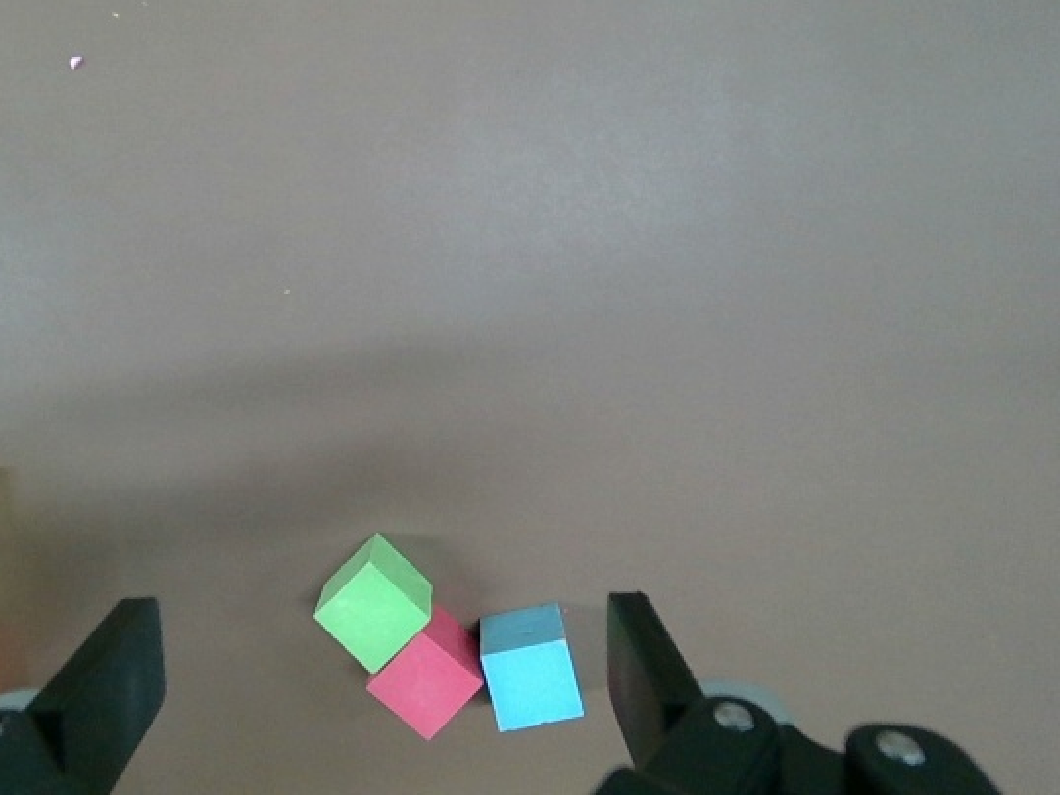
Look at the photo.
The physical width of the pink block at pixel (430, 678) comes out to 7.6 centimetres.
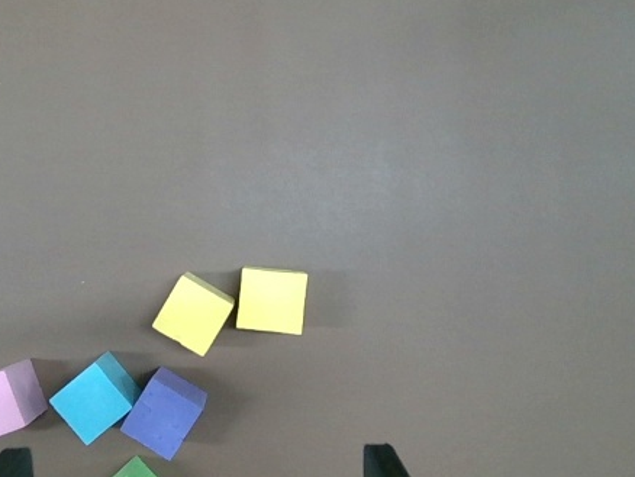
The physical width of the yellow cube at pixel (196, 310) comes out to 5.8 centimetres.
